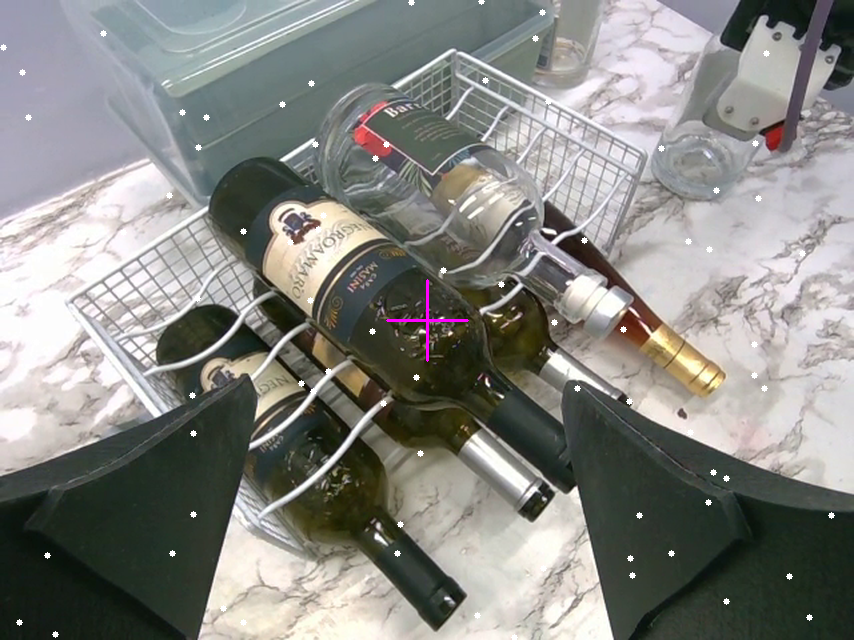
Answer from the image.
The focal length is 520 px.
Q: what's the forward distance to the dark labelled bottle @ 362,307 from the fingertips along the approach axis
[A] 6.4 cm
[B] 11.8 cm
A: [B]
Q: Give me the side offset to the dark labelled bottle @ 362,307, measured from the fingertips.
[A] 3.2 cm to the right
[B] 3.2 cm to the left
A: [B]
